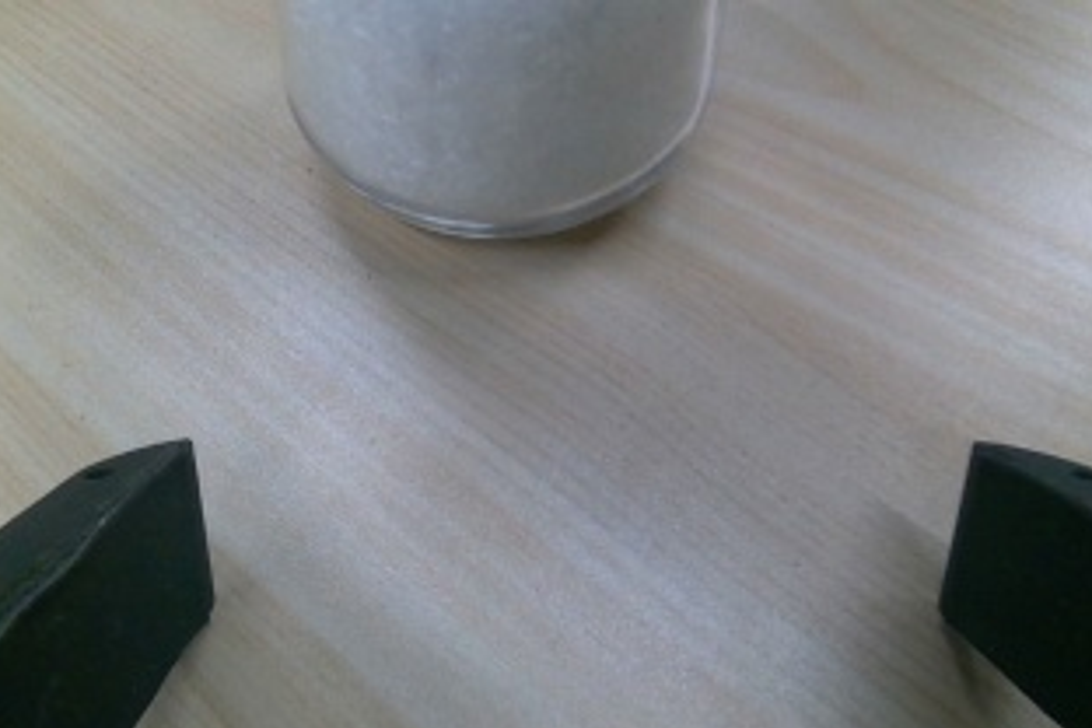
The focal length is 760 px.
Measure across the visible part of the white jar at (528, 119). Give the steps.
Real span: about 7.9 cm
Edges: (295, 119), (698, 119)
Span in the image = 698 - 295 = 403 px
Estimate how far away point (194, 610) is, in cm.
10.2
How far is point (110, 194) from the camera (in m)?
0.167
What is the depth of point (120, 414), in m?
0.141
